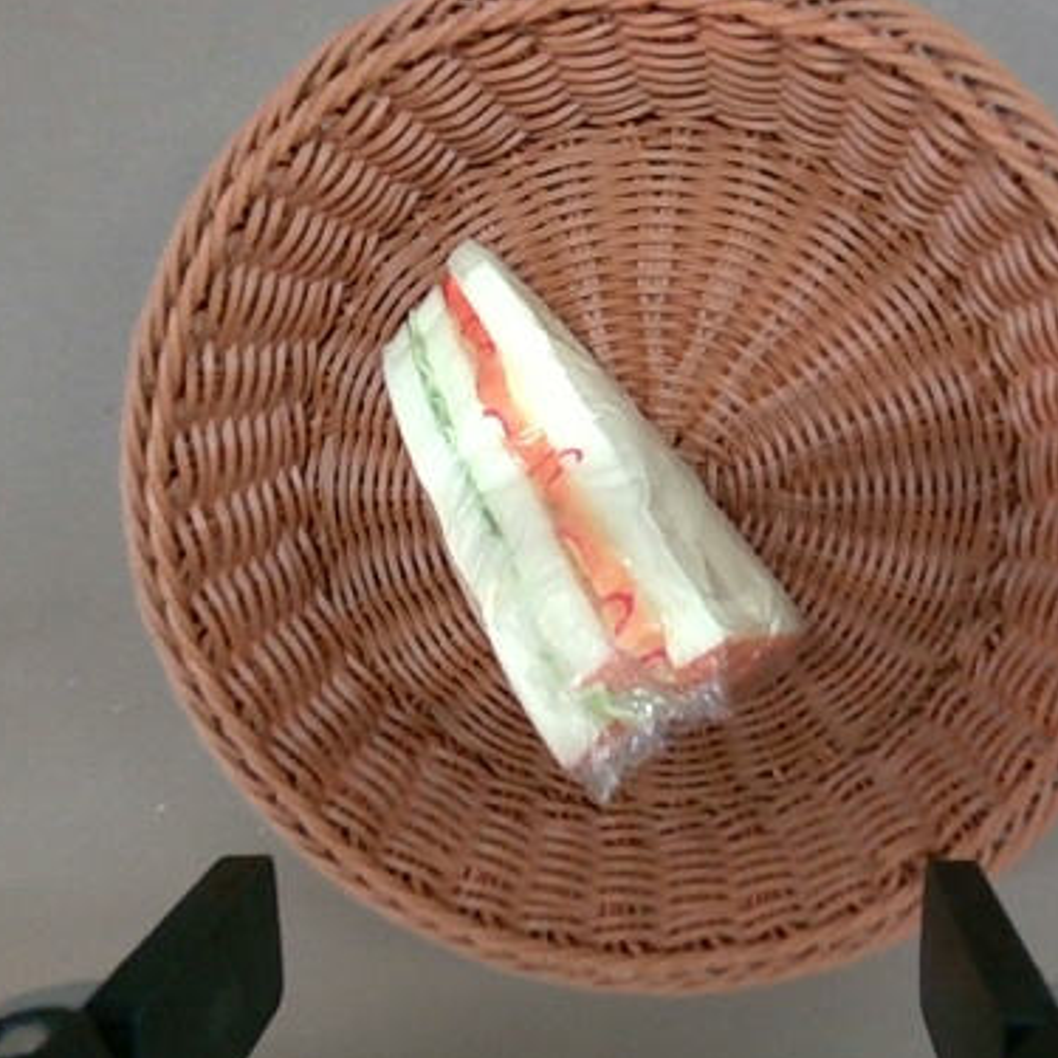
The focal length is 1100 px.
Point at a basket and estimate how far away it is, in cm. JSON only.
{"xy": [799, 213], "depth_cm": 32.1}
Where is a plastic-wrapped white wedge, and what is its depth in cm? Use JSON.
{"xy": [630, 610], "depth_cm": 23.4}
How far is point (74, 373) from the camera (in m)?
0.351
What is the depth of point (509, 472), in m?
0.266
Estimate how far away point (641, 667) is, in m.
0.232
